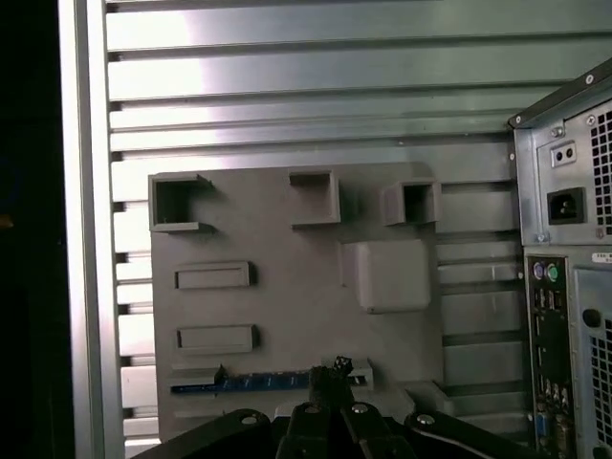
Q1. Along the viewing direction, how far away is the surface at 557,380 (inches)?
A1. It's roughly 10.0 inches from the lens.

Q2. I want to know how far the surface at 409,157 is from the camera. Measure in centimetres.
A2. About 29.7 centimetres from the camera.

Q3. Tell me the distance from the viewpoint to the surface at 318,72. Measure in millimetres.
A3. That's 298 millimetres.

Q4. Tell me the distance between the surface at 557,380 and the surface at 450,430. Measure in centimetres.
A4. I get 20.7 centimetres.

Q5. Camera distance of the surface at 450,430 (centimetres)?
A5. It's roughly 10.3 centimetres from the lens.

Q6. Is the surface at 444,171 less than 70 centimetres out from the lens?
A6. yes

